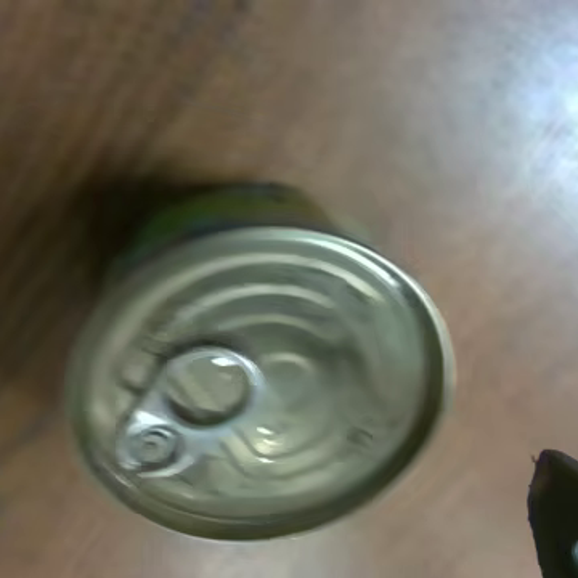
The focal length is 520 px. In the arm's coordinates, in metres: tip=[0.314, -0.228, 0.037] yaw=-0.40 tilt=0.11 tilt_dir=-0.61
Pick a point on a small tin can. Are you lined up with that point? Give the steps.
Small tin can: at (260, 374)
Where the gripper would land: (256, 422)
Offset right in the image ≈ 0.000 m
Offset up in the image ≈ 0.012 m
Image right, in the arm's axes = (cos(yaw), sin(yaw)) = (cos(-0.40), sin(-0.40)) = (0.921, -0.389)
Image up, in the arm's axes = (-sin(yaw), cos(yaw)) = (0.389, 0.921)
Move = offset right × image right + offset up × image up = 0.000 × (0.921, -0.389) + 0.012 × (0.389, 0.921) = (0.005, 0.011) m
Goal = tip + move = (0.314, -0.228) + (0.005, 0.011) = (0.319, -0.217) m
Distance to move = √(0.005² + 0.011²) = 0.012 m
Lined up (within 0.02 m)? 0.012 < 0.02, so yes
